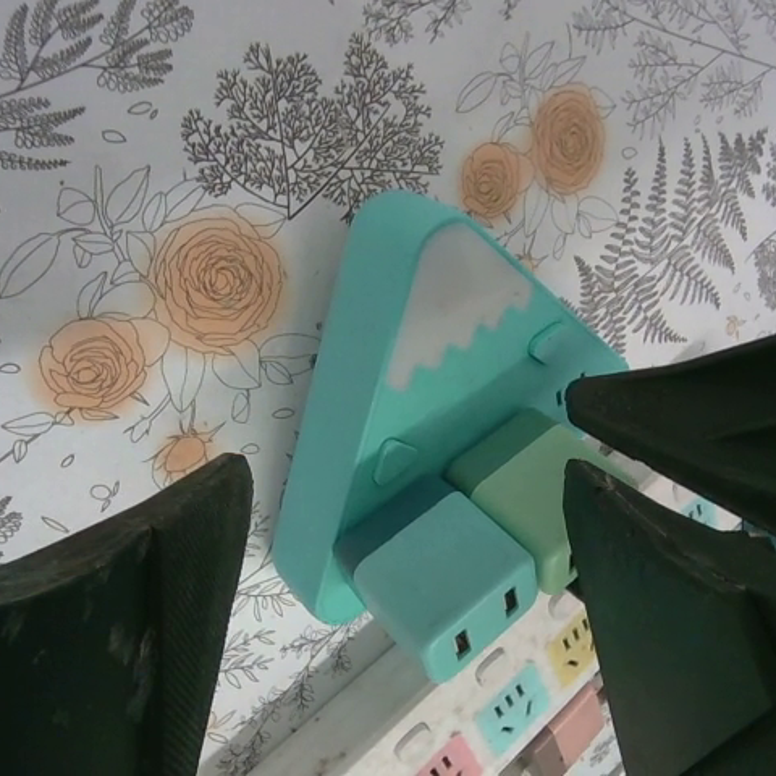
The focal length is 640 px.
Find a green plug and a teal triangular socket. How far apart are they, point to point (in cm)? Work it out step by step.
Green plug: at (527, 482), depth ≈ 19.0 cm
Teal triangular socket: at (374, 340), depth ≈ 17.3 cm
Difference across the image ≈ 6.1 cm
Depth difference = 19.0 − 17.3 = 1.7 cm
Total distance = √(difference across the image² + depth difference²) = √(6.1² + 1.7²) = 6.3 cm
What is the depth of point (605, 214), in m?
0.267
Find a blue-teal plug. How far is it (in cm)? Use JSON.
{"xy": [447, 579], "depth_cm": 16.9}
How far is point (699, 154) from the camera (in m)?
0.289
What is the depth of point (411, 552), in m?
0.177
